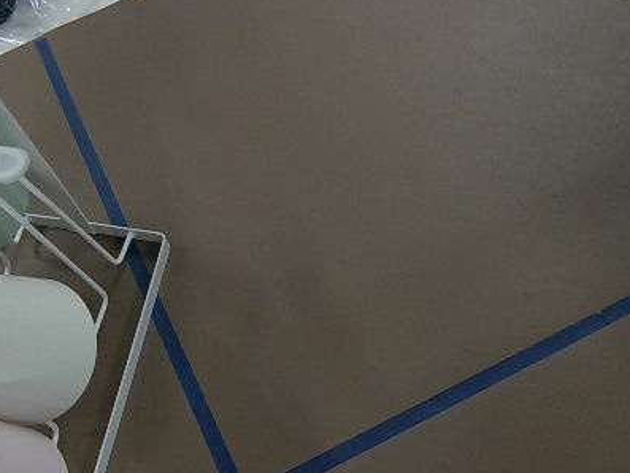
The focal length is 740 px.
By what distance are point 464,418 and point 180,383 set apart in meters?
0.168

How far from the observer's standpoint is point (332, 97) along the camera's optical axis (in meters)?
0.533

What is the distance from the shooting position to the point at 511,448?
417 millimetres

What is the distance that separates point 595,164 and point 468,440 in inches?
7.87

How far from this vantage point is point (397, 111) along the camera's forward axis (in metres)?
0.524

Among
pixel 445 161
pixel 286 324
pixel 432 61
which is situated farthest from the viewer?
pixel 432 61

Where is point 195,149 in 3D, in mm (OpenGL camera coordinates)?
(-85, 62, -522)

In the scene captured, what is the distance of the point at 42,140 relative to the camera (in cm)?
53.6

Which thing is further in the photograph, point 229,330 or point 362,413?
point 229,330

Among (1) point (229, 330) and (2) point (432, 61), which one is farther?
(2) point (432, 61)

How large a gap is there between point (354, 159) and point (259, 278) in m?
0.107

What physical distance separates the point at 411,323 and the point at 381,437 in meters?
0.072

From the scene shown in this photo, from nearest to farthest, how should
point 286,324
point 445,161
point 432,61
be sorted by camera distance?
point 286,324 → point 445,161 → point 432,61

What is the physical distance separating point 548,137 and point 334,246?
16.1 centimetres

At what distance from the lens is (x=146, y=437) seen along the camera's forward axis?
1.418 feet

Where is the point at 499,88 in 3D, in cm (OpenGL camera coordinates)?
(12.6, 10.2, -52.6)

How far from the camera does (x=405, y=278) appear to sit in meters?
0.467

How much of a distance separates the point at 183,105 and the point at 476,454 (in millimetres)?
312

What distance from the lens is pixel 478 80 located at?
53.0 cm

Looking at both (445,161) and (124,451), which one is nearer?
(124,451)

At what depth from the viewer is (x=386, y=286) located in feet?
1.528

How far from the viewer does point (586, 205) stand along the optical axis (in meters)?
0.481

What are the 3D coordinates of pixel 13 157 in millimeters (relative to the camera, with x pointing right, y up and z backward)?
(-139, 36, -331)
